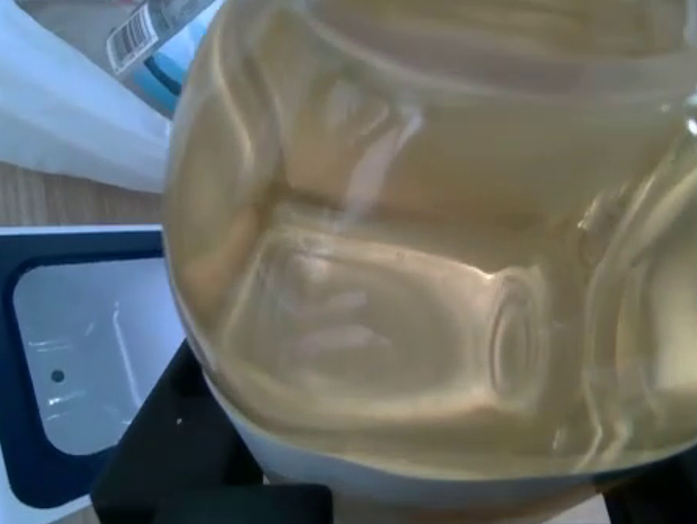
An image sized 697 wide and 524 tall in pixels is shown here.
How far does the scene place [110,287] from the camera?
19.0 centimetres

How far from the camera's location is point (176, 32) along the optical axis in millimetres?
238

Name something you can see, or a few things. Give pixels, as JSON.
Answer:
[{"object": "yellow bottle", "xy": [497, 253]}]

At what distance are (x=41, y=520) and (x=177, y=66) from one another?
19.4 centimetres

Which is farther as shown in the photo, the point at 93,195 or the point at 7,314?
the point at 93,195

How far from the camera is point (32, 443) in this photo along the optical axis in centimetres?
14.9

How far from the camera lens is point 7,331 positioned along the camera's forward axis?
15.6 cm

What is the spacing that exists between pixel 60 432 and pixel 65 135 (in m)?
0.111

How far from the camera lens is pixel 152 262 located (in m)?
0.204

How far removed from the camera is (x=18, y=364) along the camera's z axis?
6.08 inches

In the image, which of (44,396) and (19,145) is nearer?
(44,396)

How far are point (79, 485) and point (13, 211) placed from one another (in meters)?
0.134

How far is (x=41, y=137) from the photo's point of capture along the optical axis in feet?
0.667

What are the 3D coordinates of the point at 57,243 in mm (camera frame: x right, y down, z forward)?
(-99, -6, 177)

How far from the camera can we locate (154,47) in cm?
24.4

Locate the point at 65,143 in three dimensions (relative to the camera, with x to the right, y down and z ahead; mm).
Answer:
(-112, -47, 206)

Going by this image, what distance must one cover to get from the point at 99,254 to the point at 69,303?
2.0 cm

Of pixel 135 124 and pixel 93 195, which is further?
pixel 93 195
